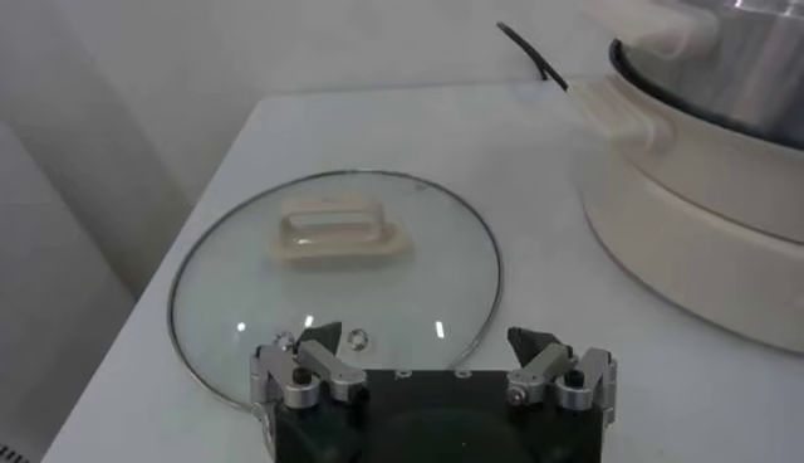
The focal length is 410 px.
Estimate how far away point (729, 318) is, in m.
0.276
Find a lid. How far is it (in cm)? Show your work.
Pixel: (358, 248)
Edge pixels: (169, 312), (497, 249)
Size in the image = √((497 − 169)² + (312 − 249)²) = 334 px
Real size ≈ 27.0 cm
Depth = focal length × real size / size in the image = 410 × 27.0 / 334 = 33.1 cm
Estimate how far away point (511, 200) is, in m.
0.411
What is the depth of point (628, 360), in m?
0.279
